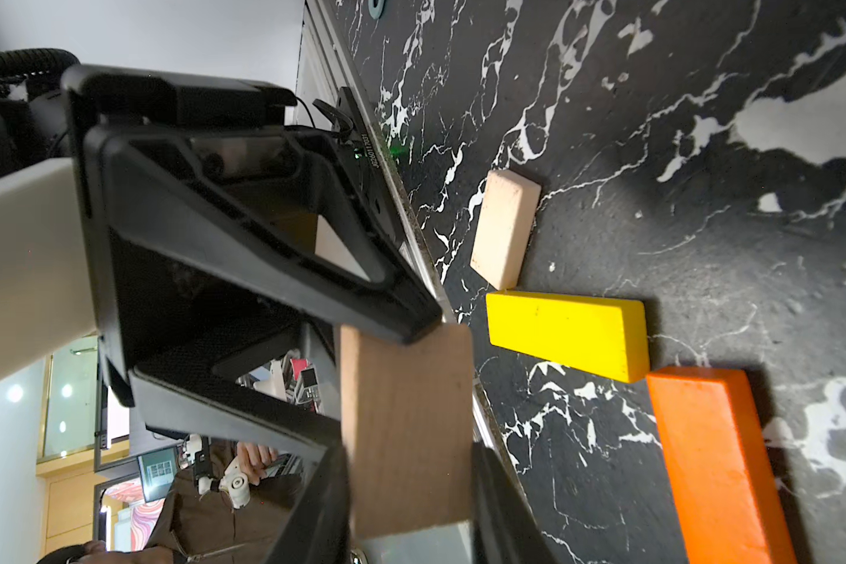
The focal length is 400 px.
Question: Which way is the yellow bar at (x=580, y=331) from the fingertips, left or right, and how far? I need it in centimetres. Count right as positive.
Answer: 7.5

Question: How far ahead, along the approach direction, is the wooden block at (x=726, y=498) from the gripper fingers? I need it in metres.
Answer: 0.022

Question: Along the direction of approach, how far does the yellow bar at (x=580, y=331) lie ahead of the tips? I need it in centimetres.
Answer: 8.2

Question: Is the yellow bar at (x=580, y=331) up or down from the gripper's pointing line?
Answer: down

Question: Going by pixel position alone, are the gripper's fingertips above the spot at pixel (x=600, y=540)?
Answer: yes

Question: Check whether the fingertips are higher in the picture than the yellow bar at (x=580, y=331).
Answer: no

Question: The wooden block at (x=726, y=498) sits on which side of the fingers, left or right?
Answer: right

